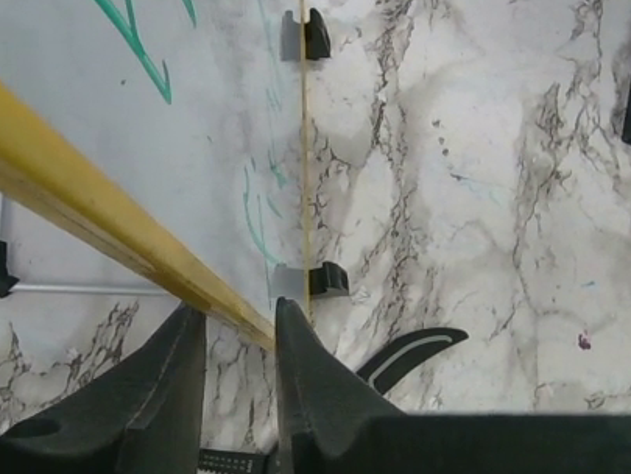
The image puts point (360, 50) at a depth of 15 inches.
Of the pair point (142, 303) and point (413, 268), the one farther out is point (413, 268).
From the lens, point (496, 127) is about 15 inches away.
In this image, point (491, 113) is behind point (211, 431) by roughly 4 inches.
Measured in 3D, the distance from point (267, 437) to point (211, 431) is 1 inch.
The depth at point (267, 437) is 12 inches.
